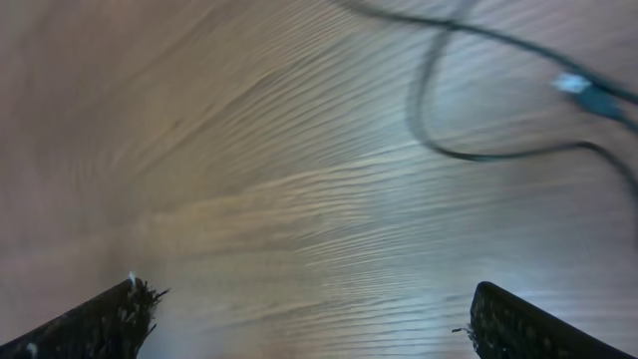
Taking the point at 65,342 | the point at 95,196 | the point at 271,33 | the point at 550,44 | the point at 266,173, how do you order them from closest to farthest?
the point at 65,342, the point at 550,44, the point at 271,33, the point at 266,173, the point at 95,196

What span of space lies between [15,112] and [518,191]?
897mm

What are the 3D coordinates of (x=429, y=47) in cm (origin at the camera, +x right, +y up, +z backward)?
(10.3, 11.9, -29.5)

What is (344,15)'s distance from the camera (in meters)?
0.323

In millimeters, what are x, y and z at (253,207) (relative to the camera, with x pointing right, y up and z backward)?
(-82, -40, -427)

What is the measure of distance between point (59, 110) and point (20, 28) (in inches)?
6.14

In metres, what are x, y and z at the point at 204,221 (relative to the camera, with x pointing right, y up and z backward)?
(-0.164, -0.065, -0.475)

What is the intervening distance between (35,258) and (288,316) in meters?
0.709

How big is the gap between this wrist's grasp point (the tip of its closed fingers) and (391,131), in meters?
0.257

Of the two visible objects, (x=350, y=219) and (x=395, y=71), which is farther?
(x=350, y=219)

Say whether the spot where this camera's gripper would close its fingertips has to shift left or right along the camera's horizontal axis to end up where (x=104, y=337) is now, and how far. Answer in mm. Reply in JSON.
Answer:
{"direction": "left", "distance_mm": 48}

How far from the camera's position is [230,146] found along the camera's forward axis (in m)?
0.423

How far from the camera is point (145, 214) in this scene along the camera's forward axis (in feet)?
1.758

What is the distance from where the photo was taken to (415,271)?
1.136ft

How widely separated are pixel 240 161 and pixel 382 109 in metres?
0.196

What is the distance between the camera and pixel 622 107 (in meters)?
0.244

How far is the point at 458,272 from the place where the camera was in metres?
0.326

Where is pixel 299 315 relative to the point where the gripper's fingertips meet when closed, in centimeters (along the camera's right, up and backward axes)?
(-2.2, -15.0, -33.7)

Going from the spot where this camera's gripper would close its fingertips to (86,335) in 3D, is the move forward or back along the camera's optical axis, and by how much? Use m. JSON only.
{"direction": "back", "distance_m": 0.028}

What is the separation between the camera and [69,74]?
55.1cm

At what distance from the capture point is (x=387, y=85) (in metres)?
0.319

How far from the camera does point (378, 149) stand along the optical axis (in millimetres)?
336

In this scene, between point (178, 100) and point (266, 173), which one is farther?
point (178, 100)

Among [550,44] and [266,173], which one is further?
[266,173]

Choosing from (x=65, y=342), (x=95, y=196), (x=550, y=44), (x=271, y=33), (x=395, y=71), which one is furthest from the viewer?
(x=95, y=196)

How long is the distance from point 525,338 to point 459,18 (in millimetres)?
282

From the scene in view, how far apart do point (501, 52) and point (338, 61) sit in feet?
0.490
